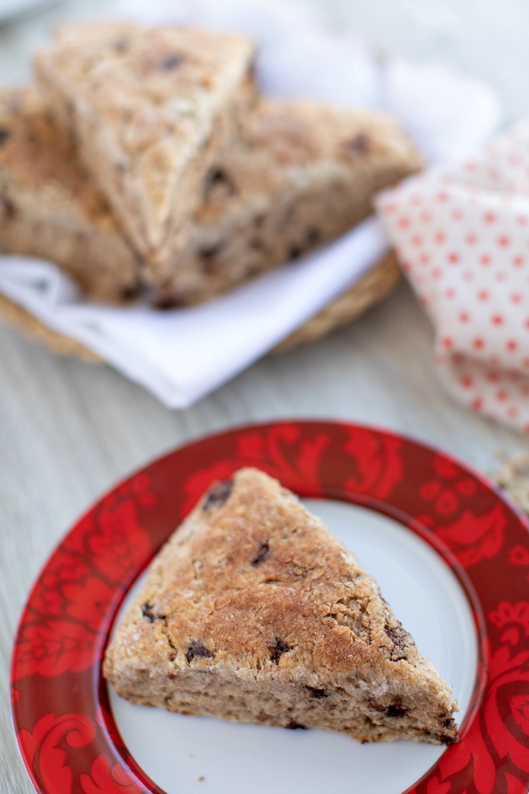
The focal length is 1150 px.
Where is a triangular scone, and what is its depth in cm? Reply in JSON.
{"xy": [274, 628], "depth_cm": 35.0}
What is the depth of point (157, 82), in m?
0.471
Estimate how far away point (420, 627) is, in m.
0.369
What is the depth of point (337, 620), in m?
0.349
